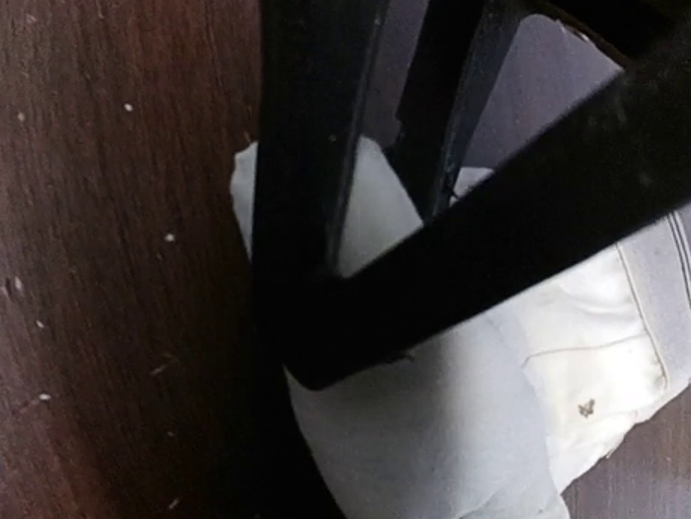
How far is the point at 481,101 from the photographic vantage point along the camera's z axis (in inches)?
3.40

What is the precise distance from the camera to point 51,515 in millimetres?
65

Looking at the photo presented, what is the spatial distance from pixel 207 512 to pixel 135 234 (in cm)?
4.9

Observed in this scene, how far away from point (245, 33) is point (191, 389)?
64 millimetres

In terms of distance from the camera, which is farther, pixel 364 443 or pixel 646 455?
pixel 646 455

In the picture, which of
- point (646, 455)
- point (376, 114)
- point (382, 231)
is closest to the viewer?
point (382, 231)

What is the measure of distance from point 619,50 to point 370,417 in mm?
65

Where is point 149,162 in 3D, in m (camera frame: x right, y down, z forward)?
(-0.032, -0.016, 0.078)

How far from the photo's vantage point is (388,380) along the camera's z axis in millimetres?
69

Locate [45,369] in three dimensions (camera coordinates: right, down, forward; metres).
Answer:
(-0.046, 0.016, 0.068)

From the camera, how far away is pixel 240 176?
0.274ft

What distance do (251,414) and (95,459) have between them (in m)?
0.029

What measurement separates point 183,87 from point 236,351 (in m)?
0.046

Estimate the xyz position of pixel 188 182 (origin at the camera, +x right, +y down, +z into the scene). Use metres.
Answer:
(-0.026, -0.013, 0.082)

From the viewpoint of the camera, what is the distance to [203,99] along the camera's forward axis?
0.274ft

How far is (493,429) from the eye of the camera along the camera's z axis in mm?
71

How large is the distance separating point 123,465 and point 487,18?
95 mm

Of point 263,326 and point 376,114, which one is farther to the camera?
point 376,114

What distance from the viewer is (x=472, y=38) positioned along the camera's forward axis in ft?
0.252

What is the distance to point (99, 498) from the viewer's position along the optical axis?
0.070 m

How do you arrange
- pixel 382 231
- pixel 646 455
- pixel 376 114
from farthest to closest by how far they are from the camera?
pixel 646 455 > pixel 376 114 > pixel 382 231

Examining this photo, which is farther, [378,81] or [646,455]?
[646,455]

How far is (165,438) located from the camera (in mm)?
78
